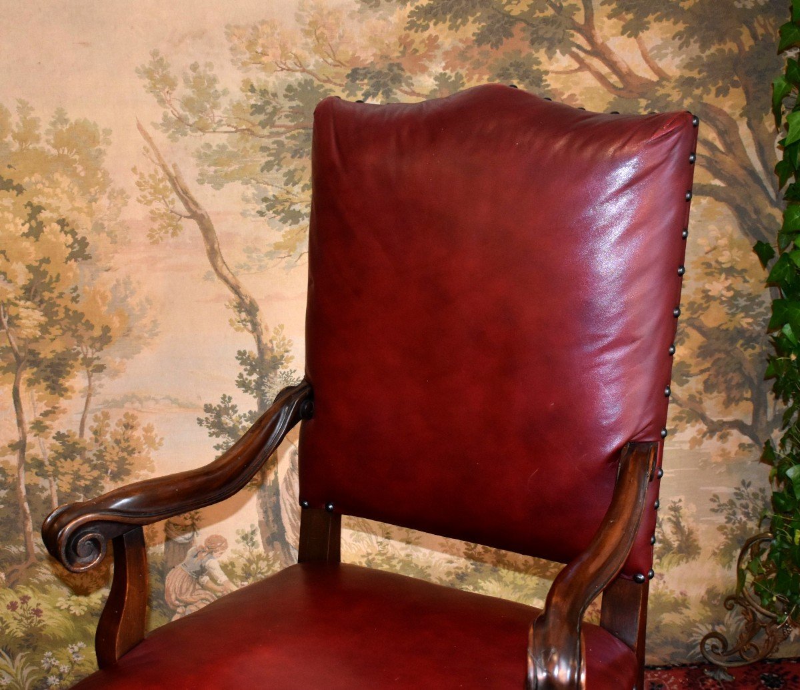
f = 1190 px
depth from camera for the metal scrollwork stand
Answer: The metal scrollwork stand has a depth from the camera of 2.09 m.
